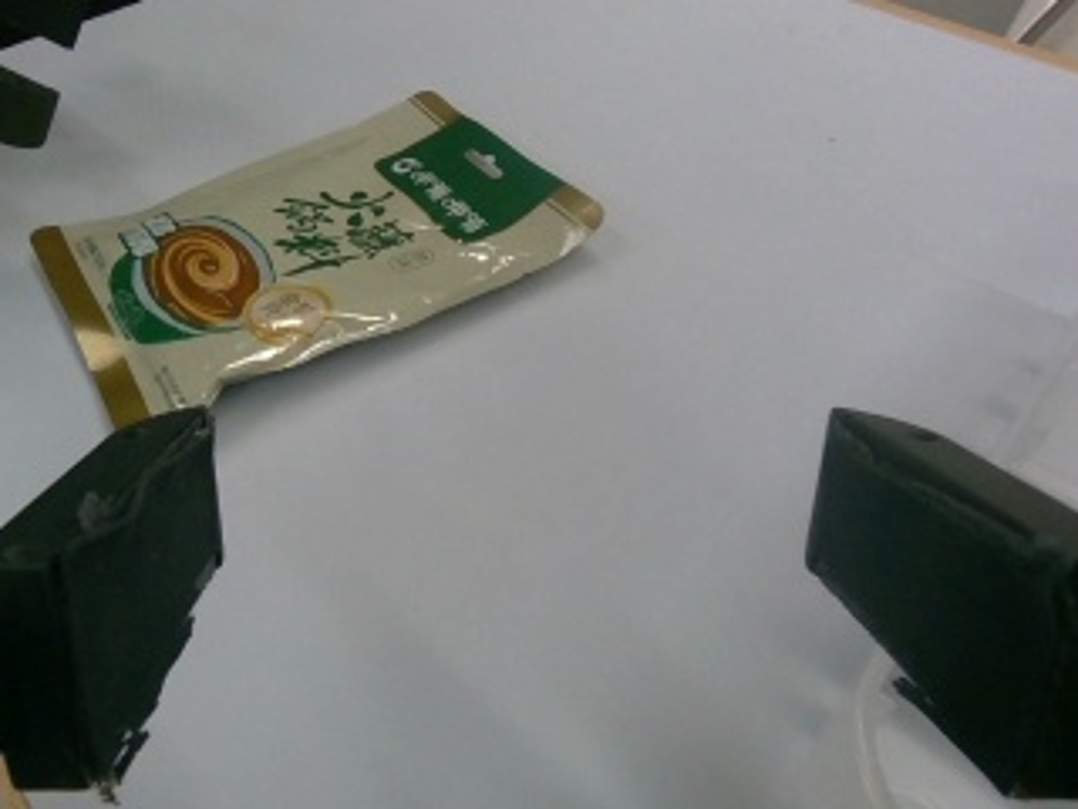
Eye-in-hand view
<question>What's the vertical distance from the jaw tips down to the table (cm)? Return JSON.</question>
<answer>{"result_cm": 9.8}</answer>
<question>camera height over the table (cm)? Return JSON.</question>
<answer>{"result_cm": 19.1}</answer>
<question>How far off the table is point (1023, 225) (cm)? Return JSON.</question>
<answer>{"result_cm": 0.0}</answer>
